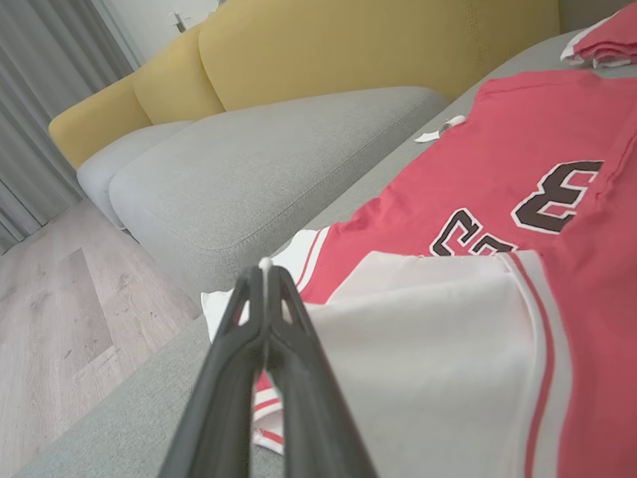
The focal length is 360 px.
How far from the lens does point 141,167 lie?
1049 millimetres

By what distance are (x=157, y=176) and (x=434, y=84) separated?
2.182ft

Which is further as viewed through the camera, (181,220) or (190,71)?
(190,71)

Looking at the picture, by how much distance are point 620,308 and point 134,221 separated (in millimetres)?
992

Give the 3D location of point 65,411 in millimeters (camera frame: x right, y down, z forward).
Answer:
(-655, 452, 839)

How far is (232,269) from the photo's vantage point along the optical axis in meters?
0.508

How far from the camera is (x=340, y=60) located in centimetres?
89.3

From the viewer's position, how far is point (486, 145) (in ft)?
1.170

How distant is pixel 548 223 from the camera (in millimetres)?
243

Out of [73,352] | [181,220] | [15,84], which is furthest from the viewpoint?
[15,84]

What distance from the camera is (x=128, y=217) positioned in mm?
1013

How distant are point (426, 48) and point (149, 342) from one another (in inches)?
38.02

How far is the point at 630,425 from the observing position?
0.452 ft

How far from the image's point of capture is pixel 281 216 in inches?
20.84

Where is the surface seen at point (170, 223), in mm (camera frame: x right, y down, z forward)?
(-280, -30, 659)

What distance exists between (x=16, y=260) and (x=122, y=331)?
194.0cm

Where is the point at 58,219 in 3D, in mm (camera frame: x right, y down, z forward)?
(-2161, -171, 2735)

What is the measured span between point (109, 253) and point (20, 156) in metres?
1.879

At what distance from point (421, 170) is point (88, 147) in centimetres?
249.8

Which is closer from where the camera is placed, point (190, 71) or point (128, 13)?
point (190, 71)

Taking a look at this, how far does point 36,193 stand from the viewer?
2.733m

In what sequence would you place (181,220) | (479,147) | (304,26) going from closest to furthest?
1. (479,147)
2. (181,220)
3. (304,26)
